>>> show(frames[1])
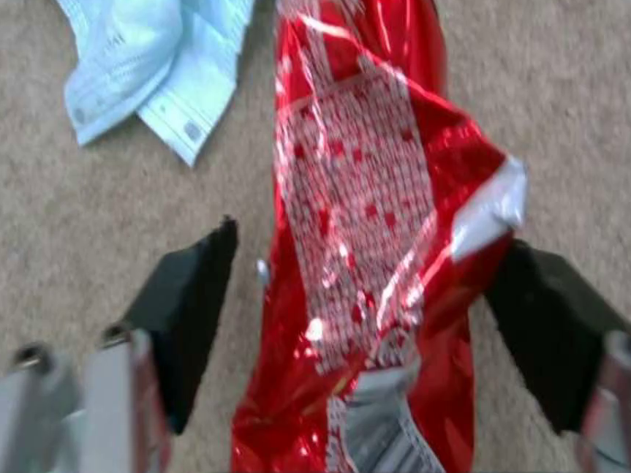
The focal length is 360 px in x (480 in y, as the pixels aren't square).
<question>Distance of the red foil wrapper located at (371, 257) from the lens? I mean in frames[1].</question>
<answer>approx. 7.8 cm</answer>
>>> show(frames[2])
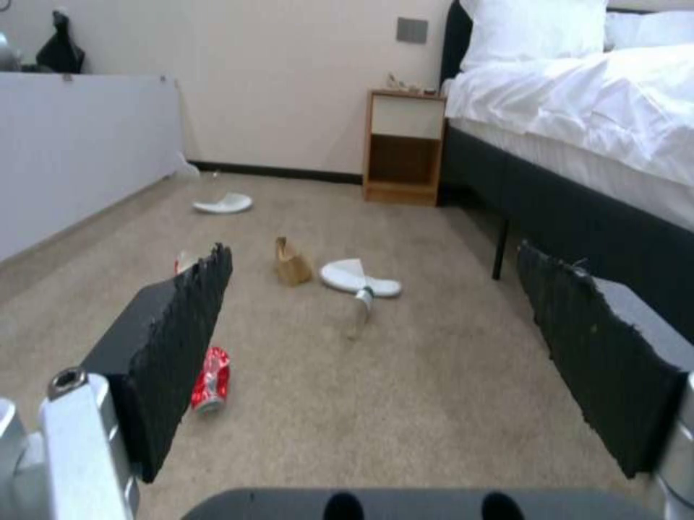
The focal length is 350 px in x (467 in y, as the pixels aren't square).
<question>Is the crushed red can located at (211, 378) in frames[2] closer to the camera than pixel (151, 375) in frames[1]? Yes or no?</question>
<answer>no</answer>
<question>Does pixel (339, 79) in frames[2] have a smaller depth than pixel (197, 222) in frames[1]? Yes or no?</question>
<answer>no</answer>
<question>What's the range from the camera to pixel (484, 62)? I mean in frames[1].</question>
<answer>approx. 13.2 cm</answer>
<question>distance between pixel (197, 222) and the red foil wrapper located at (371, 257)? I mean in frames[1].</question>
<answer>approx. 9.5 cm</answer>
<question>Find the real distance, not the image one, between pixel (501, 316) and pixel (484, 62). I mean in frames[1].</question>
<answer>approx. 7.2 cm</answer>
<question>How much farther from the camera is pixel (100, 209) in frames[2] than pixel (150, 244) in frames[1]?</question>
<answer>128.3 cm</answer>
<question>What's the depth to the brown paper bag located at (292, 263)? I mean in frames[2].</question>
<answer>approx. 108.5 cm</answer>
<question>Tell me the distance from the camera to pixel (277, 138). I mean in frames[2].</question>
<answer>approx. 214.3 cm</answer>
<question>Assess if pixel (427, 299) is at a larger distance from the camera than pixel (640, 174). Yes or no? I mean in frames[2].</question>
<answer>yes</answer>
